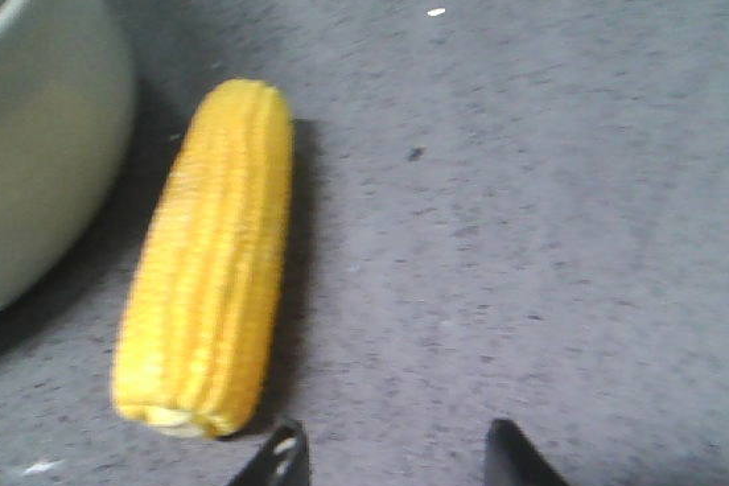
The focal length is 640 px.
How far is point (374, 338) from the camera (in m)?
0.260
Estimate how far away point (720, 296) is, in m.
0.252
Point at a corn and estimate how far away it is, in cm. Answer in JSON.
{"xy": [190, 357], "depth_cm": 21.6}
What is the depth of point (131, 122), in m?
0.298
